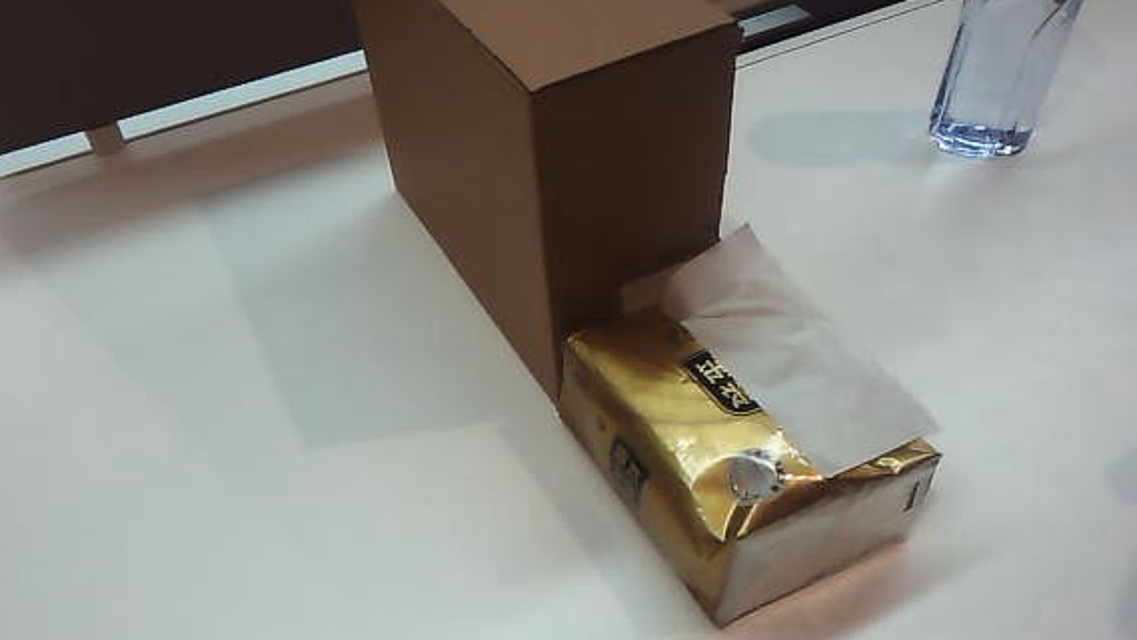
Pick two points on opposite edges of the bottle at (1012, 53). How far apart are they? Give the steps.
True size ≈ 5.9 cm
Edge pixels: (957, 34), (1053, 68)
Size in the image = sqrt((1053 - 957)^2 + (68 - 34)^2) = 102 px
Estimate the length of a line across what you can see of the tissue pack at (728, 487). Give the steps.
True size ≈ 15.2 cm
Edge pixels: (560, 407), (864, 553)
Size in the image = sqrt((864 - 560)^2 + (553 - 407)^2) = 337 px
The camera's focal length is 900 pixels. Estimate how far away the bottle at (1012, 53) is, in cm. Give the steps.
Depth = focal length * true size / size in the image = 900 * 5.9 / 102 = 52.1 cm
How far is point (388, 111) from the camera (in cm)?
53.7
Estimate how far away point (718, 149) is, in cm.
38.0
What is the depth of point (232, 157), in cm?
65.1
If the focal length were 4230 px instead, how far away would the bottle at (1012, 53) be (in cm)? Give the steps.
Depth = focal length * true size / size in the image = 4230 * 5.9 / 102 = 244.7 cm
